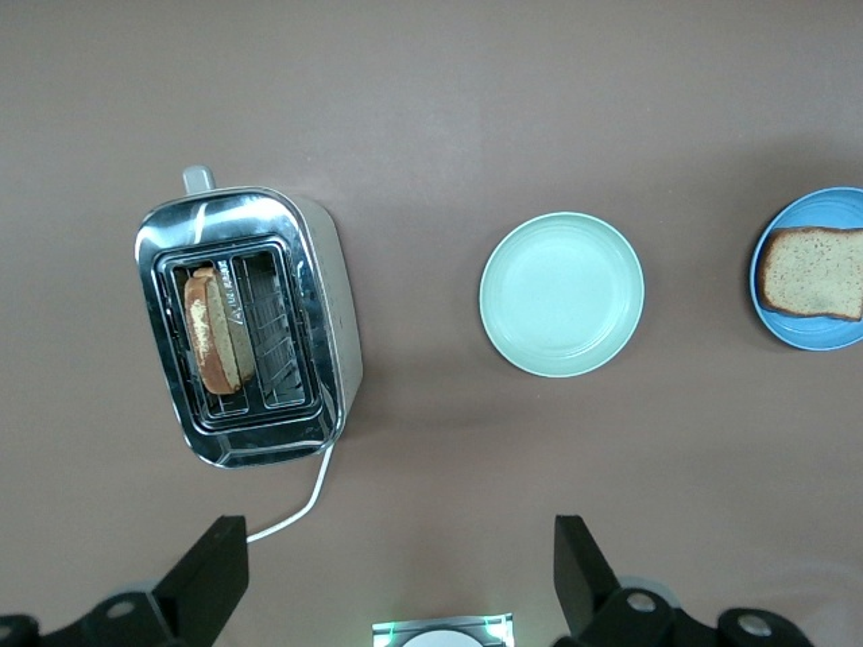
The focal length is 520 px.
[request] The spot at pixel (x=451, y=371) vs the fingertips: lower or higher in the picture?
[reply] Higher
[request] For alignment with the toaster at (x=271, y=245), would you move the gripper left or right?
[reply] Left
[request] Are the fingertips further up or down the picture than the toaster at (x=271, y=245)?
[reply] Down
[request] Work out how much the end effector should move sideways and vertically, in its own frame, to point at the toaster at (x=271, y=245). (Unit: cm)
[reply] 12.9 cm left; 10.8 cm up
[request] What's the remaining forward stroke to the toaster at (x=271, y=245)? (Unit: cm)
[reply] Roughly 28.8 cm
